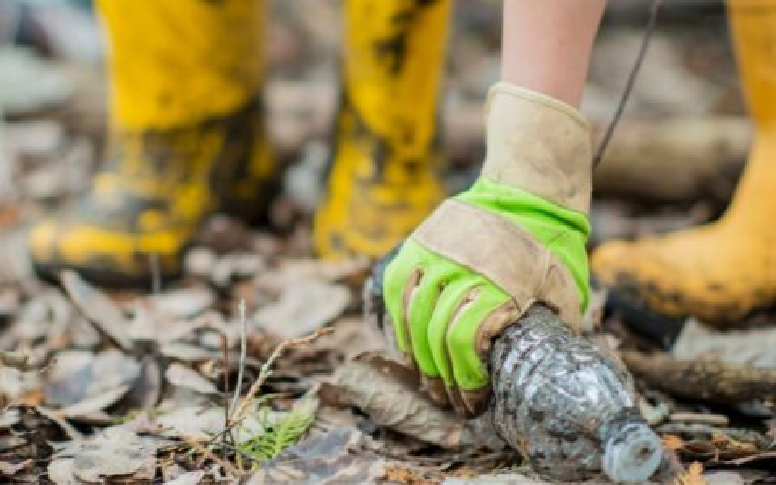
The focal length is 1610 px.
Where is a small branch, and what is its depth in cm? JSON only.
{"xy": [241, 356], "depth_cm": 93.2}
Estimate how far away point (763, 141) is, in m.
1.160
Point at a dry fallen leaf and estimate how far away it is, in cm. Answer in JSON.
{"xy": [395, 400], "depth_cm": 94.0}
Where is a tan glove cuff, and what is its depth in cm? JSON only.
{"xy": [539, 146], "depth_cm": 90.8}
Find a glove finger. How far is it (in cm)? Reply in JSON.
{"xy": [471, 343], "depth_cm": 85.7}
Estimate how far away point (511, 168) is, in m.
0.912
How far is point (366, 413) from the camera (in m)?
0.950
